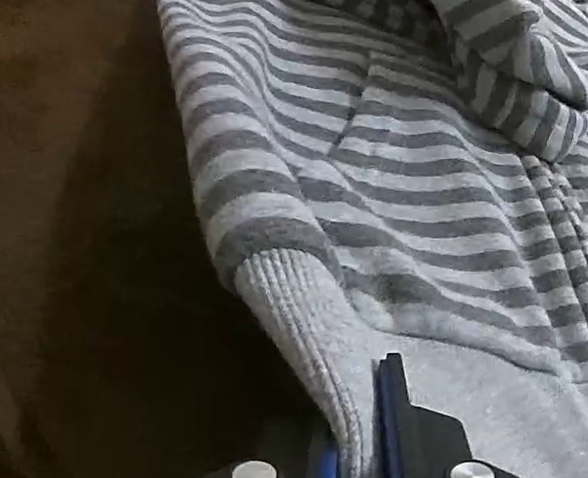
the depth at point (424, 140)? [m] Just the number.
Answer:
0.242
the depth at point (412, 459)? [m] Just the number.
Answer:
0.087
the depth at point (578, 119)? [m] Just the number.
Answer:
0.263
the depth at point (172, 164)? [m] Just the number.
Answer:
0.203
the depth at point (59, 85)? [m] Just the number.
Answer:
0.203
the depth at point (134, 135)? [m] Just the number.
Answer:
0.204
